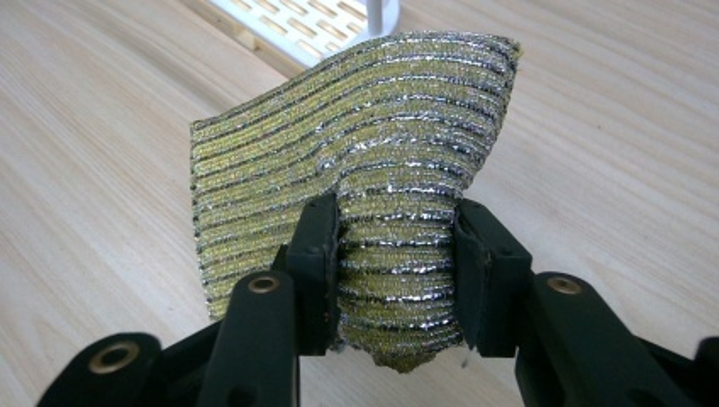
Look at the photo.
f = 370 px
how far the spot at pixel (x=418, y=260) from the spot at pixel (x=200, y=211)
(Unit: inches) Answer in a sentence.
A string stretched from the spot at pixel (x=418, y=260) to the spot at pixel (x=200, y=211) would measure 3.2 inches.

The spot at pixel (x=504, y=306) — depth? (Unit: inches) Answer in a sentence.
The distance between the lens and the spot at pixel (x=504, y=306) is 3.0 inches.

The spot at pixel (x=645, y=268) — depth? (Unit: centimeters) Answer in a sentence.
The spot at pixel (x=645, y=268) is at a depth of 16.7 centimeters.

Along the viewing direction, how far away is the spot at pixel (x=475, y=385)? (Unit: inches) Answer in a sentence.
Looking through the camera, the spot at pixel (x=475, y=385) is about 6.2 inches away.

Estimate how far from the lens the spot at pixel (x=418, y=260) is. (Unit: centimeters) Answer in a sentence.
Along the camera's viewing axis, the spot at pixel (x=418, y=260) is 9.0 centimeters out.

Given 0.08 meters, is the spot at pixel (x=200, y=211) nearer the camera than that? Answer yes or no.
no

